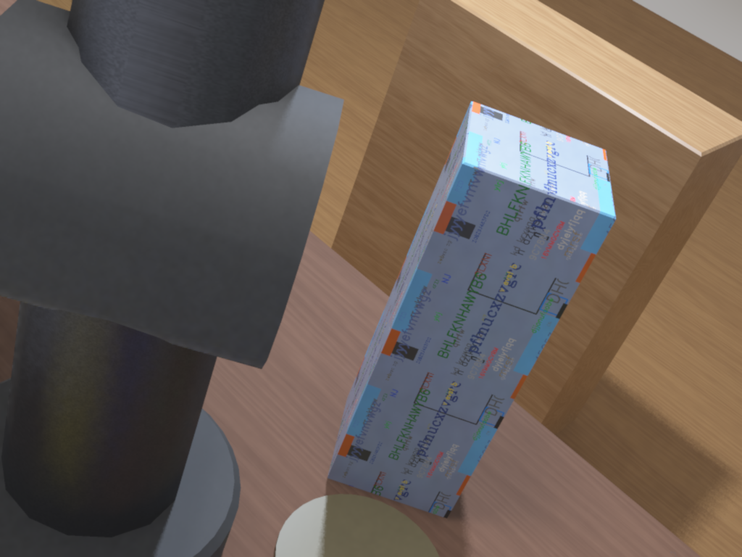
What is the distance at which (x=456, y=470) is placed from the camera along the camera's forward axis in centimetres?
49.1

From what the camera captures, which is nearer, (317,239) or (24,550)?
(24,550)

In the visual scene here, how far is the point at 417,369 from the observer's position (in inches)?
18.00

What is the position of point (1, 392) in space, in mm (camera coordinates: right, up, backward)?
(-175, -54, -441)

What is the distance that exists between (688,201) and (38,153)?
1.36m

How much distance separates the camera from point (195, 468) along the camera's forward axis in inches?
17.38

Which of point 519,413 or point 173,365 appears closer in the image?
point 173,365

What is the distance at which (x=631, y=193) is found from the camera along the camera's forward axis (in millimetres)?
1464

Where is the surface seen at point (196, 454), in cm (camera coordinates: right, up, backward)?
(-8.4, -8.5, -44.8)

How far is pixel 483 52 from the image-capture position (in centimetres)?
157.0

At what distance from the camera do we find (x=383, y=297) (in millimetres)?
657

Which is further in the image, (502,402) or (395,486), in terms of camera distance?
(395,486)

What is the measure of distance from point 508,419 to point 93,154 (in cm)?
37.7

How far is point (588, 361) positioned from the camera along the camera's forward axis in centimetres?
167.5

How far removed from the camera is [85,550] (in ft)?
1.28

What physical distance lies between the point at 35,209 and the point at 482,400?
0.25 m

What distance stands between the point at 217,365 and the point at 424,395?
0.15 m
